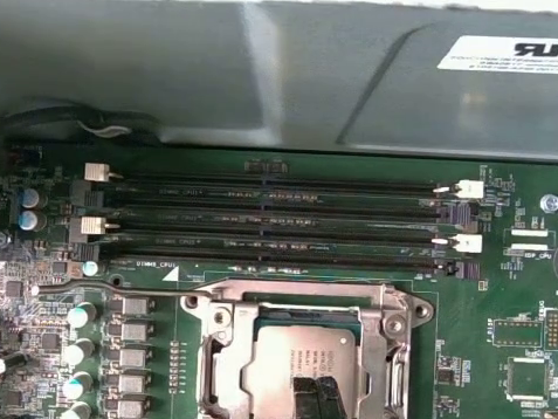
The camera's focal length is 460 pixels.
Is the point at (11, 361) in excess of 30 cm from the lens?

No.

From this vantage point, how far off is the shiny silver cover at (393, 317)?

About 18.2 cm.

Checking: how far is the point at (318, 36) from the cpu cover at (298, 302)?

About 12.4 cm.

Judging by depth only, is the cpu cover at (298, 302) nearer to the viewer than the point at (548, 63)?

No.

In terms of distance to the camera, which is greater: the point at (408, 41) or the board at (491, 311)?

The board at (491, 311).

From where the camera is, is the point at (271, 240) the more distant one compared to the point at (318, 36)?

Yes.

